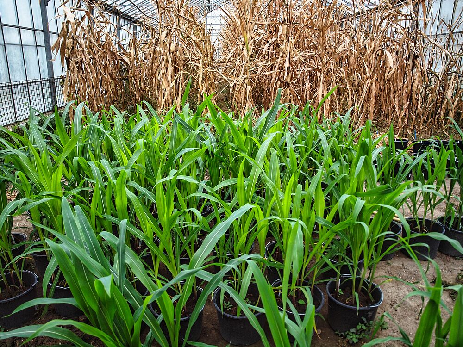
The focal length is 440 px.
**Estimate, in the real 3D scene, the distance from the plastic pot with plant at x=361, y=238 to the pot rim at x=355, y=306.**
~0.29m

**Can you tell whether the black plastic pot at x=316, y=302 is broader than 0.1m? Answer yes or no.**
yes

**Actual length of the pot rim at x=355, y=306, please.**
~0.25m

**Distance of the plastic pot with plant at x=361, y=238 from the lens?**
~1.87m

